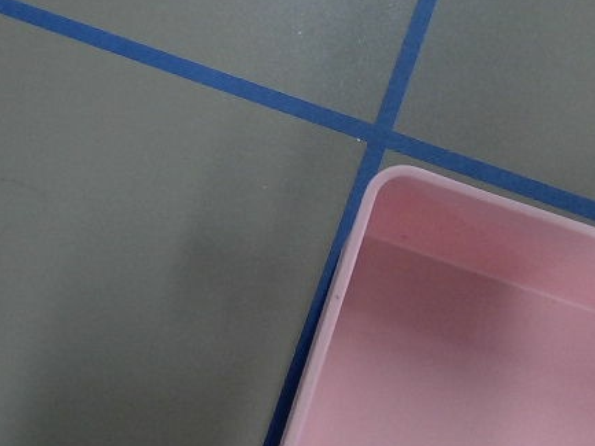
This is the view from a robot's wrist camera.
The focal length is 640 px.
viewer distance to the pink bin at 532,404 ... 32.7cm
the surface at 533,419 camera range ... 32.5cm
camera depth of the surface at 562,398 ... 32.8cm
